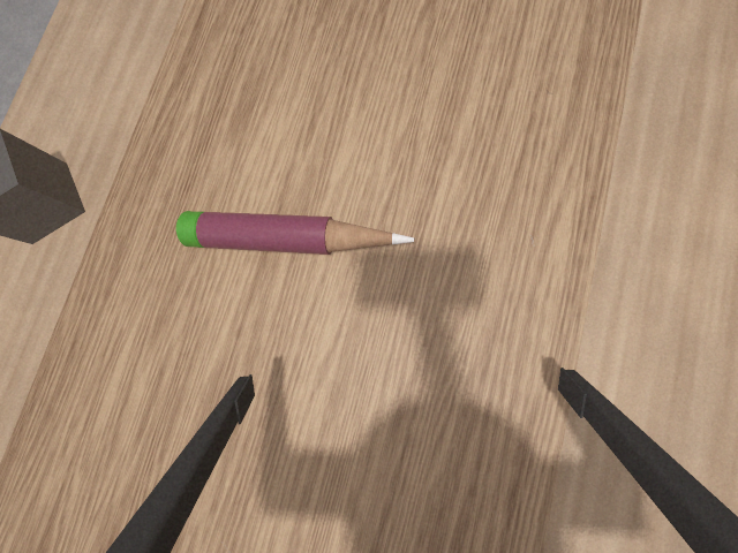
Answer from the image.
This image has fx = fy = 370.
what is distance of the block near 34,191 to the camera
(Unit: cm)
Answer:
About 17.7 centimeters
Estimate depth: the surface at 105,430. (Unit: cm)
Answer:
About 17.7 centimeters
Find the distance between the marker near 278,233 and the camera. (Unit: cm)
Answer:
About 16.5 centimeters
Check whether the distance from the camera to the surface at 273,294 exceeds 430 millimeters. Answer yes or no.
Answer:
No
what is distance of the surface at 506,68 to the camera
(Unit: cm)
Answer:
About 18.2 centimeters
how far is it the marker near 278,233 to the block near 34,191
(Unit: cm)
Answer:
About 12.1 centimeters
